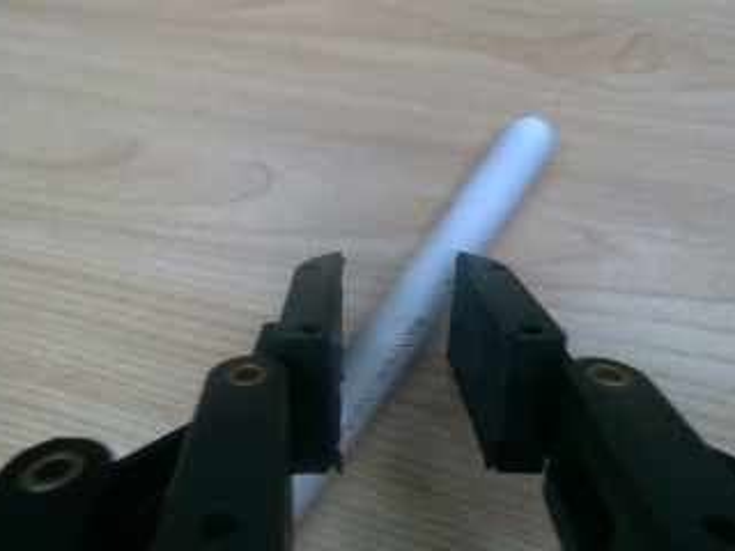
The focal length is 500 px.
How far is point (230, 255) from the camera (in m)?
0.128
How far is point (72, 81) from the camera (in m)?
0.153
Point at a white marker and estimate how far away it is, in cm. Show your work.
Location: (384, 347)
Edge pixels: (410, 262), (448, 288)
Span in pixels = sqrt((448 - 410)^2 + (288 - 262)^2) = 46 px
Actual span: about 1.0 cm
Depth = focal length * actual span / span in pixels = 500 * 1.0 / 46 = 10.9 cm
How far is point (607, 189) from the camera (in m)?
0.124
